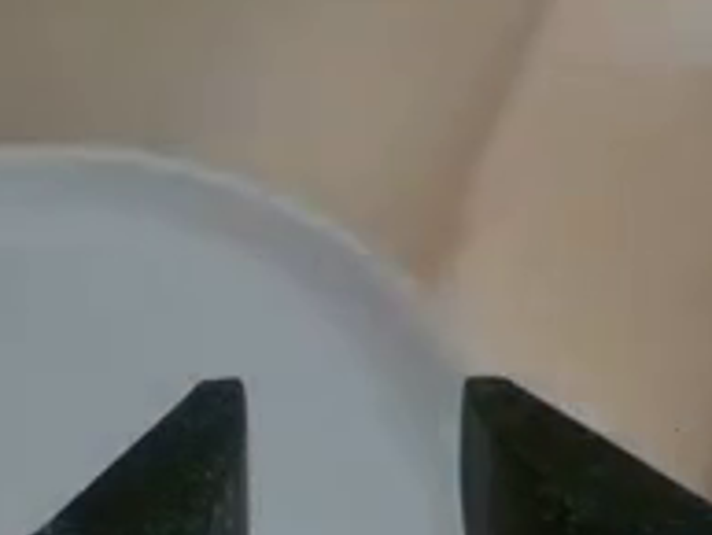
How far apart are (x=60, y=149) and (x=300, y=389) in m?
0.06

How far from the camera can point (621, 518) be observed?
0.08 metres

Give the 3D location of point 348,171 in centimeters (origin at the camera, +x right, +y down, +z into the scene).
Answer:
(-0.2, -1.7, 21.5)

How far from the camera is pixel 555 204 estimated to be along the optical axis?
0.811ft

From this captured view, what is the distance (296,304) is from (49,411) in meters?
0.05

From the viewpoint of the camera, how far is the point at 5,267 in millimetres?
176

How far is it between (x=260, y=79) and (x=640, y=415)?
0.11 meters

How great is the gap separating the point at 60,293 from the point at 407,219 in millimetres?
70

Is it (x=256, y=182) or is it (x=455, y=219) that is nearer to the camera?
(x=256, y=182)

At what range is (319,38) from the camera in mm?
212

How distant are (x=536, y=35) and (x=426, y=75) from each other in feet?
0.10

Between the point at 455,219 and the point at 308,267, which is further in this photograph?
the point at 455,219

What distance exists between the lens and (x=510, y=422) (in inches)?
3.83

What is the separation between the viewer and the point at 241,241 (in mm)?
201

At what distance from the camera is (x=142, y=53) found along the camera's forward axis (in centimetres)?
19.1

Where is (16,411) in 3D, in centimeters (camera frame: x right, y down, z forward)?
(-5.1, 2.1, 17.6)

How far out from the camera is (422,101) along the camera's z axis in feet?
0.74

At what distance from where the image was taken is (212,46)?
19.9cm

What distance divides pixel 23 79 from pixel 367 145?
0.217ft

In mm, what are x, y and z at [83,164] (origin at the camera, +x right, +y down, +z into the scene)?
(-42, -16, 182)
